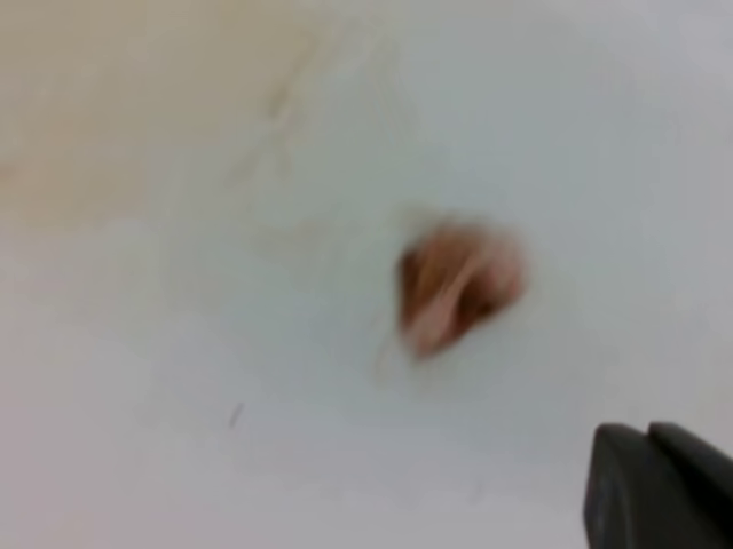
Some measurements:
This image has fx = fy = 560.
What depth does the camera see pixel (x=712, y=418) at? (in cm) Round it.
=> Around 27 cm.
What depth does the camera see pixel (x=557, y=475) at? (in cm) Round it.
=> Around 27 cm.
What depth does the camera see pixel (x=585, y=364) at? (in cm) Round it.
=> Around 28 cm.
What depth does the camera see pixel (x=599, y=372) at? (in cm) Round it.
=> Around 28 cm.
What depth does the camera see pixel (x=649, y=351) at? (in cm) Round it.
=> Around 28 cm.
